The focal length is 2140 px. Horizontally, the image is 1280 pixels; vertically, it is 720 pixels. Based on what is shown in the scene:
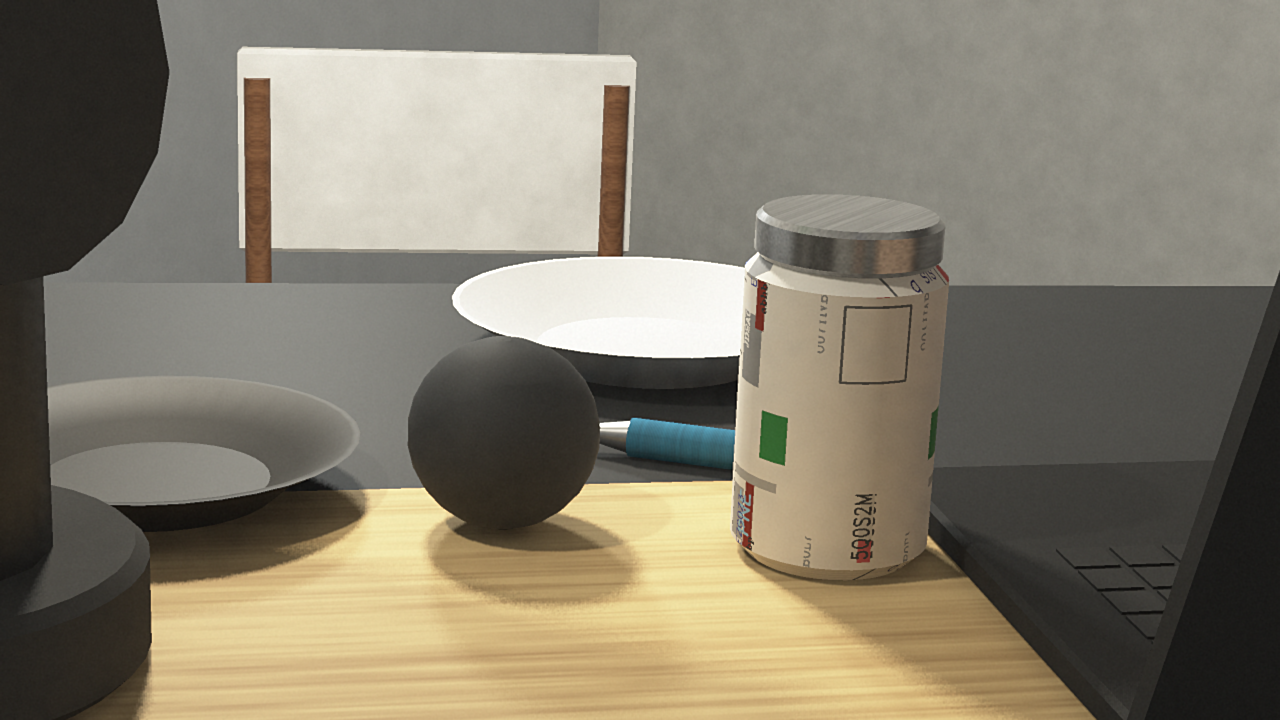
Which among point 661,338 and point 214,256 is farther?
point 214,256

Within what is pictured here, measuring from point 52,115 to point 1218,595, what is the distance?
328 mm

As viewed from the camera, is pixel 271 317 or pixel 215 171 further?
pixel 215 171

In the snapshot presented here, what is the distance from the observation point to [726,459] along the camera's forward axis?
31.83 inches

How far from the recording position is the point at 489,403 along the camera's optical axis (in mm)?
709

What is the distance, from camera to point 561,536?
74.0cm

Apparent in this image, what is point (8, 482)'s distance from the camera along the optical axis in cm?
58.8

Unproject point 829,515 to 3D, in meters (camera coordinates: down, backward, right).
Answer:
(0.051, -0.699, 0.062)

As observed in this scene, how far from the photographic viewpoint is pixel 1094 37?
12.827ft

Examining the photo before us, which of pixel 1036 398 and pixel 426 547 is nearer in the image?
pixel 426 547

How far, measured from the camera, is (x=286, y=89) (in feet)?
7.36

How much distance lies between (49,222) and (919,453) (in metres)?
0.29

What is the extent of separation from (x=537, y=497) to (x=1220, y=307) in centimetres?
50.6

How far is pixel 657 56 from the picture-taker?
451.3 cm

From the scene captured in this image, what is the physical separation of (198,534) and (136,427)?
3.84 inches

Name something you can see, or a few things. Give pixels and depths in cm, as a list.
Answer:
- plate (619, 316): 101.0 cm
- jar (839, 385): 68.7 cm

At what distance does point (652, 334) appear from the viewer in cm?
98.3

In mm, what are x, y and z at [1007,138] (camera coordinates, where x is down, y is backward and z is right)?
(-420, -4057, 697)
